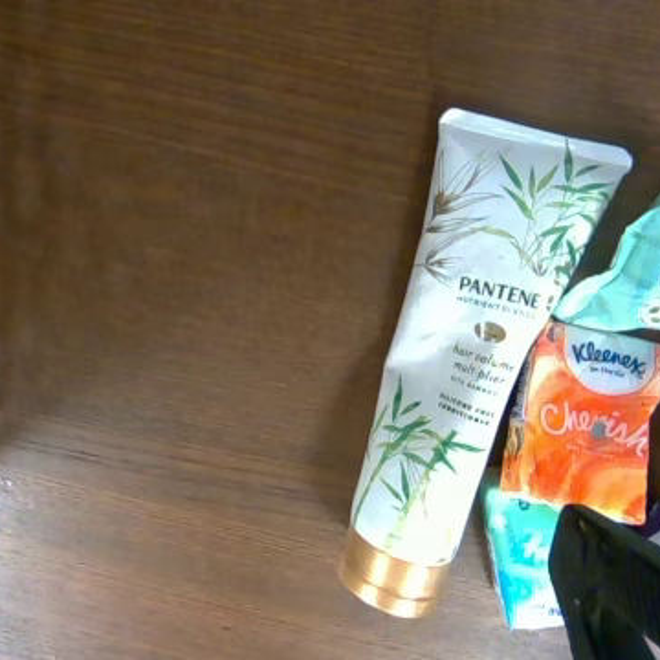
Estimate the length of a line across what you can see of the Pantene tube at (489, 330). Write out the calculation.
Physical size ≈ 21.1 cm
Opposite edges: (421, 614), (538, 131)
Size in pixels = √((538 − 421)² + (614 − 131)²) = 497 px
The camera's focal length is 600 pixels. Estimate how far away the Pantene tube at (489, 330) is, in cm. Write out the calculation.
Distance from the camera = focal length × physical size / size in pixels = 600 × 21.1 / 497 = 25.5 cm
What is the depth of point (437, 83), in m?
0.25
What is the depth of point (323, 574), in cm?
31.4
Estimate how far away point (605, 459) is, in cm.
23.3
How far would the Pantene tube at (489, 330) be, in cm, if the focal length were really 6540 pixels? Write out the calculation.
Distance from the camera = focal length × physical size / size in pixels = 6540 × 21.1 / 497 = 277.7 cm
